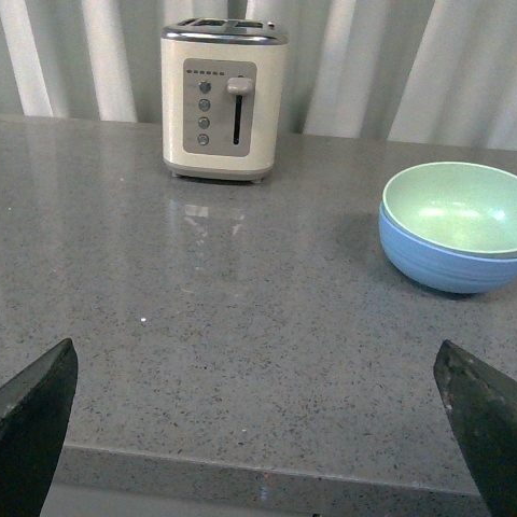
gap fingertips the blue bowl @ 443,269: 31.1 cm
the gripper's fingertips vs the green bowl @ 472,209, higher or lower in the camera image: lower
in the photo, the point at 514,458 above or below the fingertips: below
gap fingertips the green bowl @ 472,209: 41.7 cm
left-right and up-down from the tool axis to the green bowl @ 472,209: right by 25.2 cm, down by 9.5 cm
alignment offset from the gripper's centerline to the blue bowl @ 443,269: right by 18.3 cm, down by 11.1 cm
